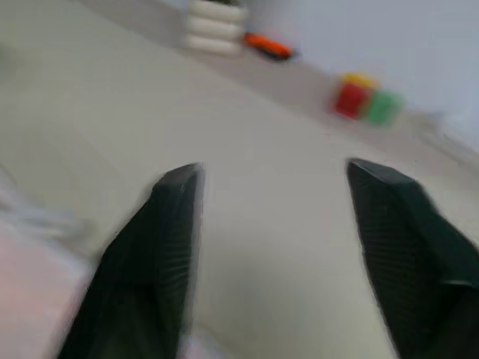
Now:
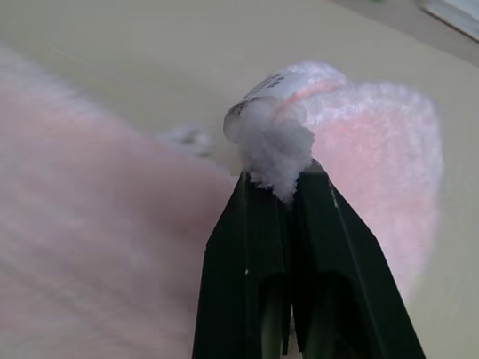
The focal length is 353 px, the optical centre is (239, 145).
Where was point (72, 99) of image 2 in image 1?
[23, 235]
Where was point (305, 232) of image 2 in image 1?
on the gripper
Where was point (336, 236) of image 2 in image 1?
on the gripper
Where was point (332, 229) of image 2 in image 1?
on the gripper
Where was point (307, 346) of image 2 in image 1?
on the gripper
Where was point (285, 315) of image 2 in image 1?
on the gripper
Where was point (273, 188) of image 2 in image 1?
moved
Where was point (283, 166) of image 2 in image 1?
out of view
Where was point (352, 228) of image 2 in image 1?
on the gripper
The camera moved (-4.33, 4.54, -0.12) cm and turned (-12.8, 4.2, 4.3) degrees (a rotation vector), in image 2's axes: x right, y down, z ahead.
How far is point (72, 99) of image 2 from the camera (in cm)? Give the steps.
Match in image 1: (23, 235)
Lens distortion: small
Without the rotation = (23, 235) rotated by (12.8, -4.2, -4.3) degrees = (-1, 173)
Shift in y = 173 - 99 = 74 px
Pixels from centre = 173 - 145 = 28 px
Depth = (focal length * move down - pixels from centre * move ahead) / shift = (353 * 4.54 - 28 * (-0.12)) / 74 = (1602.62 - (-3.36)) / 74 = 1605.98 / 74 = 21.7 cm
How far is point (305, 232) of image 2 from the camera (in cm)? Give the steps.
Match in image 1: it moves with the camera, so can't triangulate
Depth: about 6.3 cm
